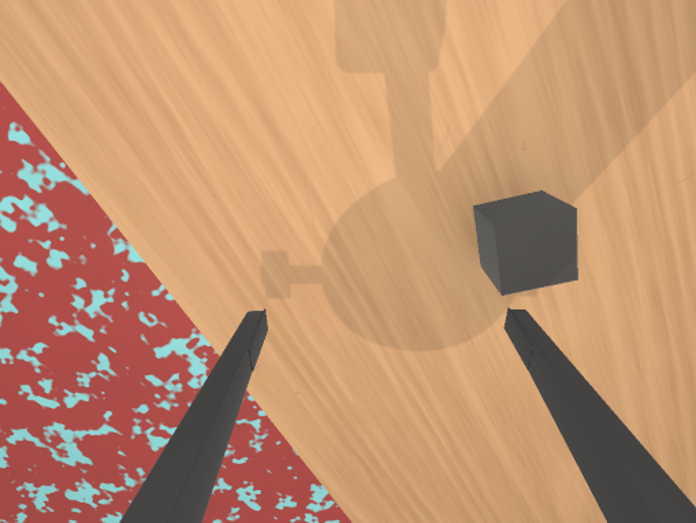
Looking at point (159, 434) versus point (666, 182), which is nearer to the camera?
point (666, 182)

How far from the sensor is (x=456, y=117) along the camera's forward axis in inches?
5.72

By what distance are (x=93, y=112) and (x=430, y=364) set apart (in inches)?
7.42

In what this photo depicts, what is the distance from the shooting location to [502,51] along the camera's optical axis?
0.135 m

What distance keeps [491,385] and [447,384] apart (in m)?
0.024

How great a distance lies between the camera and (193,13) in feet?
0.440

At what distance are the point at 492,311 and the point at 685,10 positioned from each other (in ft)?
0.458

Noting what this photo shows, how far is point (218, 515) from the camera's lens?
0.816 ft

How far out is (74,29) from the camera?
0.138 m

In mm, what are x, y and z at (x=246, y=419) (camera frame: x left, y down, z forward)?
(55, 87, 215)

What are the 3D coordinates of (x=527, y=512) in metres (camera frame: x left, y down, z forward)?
(-0.116, 0.161, 0.243)

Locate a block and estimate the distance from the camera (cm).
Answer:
(527, 241), 13.5 cm

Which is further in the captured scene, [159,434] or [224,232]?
[159,434]

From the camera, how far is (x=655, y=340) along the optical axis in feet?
0.611

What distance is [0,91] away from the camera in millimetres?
148

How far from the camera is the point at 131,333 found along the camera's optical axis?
0.633 ft

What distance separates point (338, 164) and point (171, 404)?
160 millimetres
